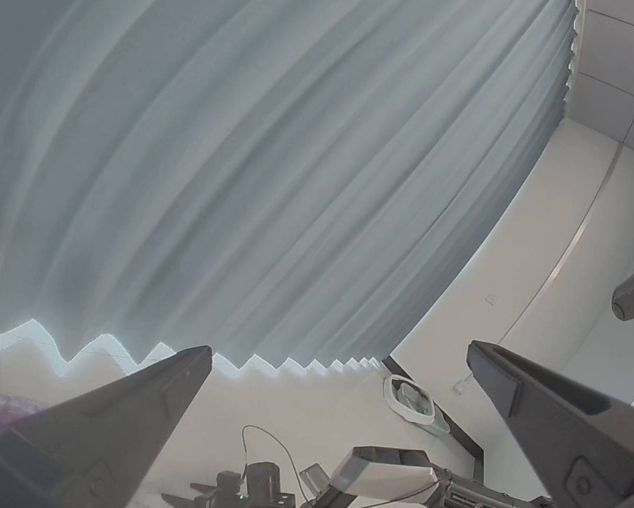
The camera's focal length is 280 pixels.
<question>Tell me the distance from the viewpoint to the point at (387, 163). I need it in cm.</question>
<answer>About 74.9cm</answer>
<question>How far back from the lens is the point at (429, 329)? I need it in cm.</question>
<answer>About 208.5cm</answer>
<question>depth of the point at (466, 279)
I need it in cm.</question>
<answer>About 199.7cm</answer>
